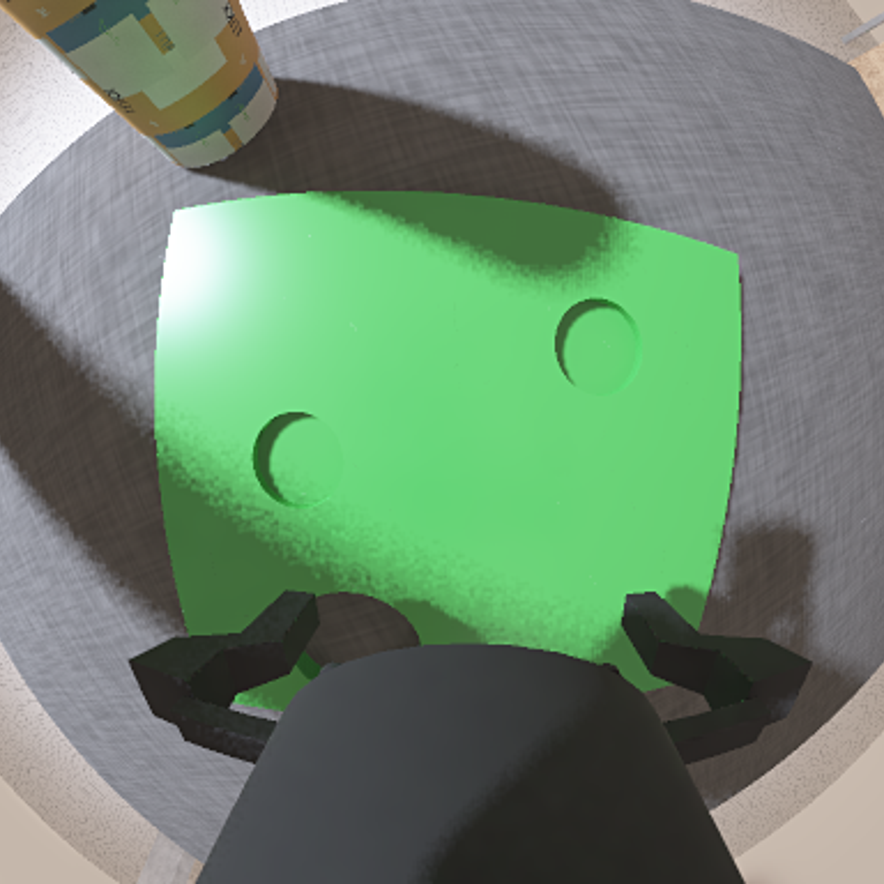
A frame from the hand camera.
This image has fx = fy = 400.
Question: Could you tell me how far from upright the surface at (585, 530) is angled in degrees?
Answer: 90

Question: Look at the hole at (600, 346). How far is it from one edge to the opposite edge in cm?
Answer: 3

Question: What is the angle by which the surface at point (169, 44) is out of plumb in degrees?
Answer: 0

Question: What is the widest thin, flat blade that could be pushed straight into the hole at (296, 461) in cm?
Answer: 3

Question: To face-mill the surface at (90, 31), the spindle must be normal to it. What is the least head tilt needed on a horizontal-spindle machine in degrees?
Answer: 0

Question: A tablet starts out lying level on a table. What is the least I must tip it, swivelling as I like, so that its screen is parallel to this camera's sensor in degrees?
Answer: 8

